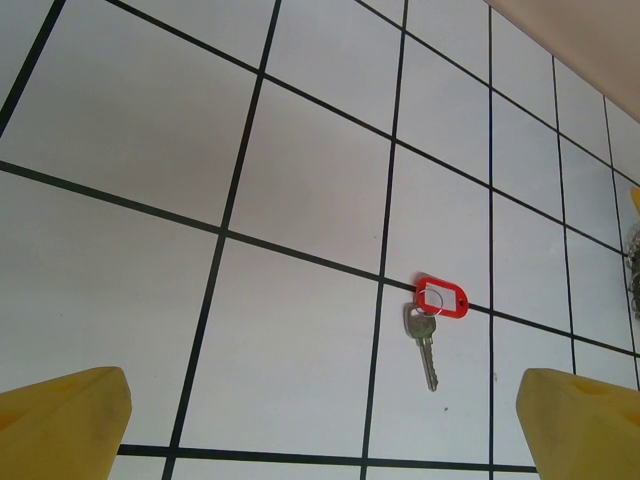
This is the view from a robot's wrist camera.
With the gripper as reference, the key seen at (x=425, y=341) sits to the right.
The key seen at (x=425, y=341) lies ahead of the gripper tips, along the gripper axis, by 12.5 centimetres.
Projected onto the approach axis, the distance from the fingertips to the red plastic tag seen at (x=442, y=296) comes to 14.9 centimetres.
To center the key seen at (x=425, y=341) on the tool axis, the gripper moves 6.5 centimetres right and 9.3 centimetres down.
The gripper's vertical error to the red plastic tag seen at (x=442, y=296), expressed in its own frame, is 7.6 centimetres down.
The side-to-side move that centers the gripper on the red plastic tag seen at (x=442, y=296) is 8.0 centimetres right.
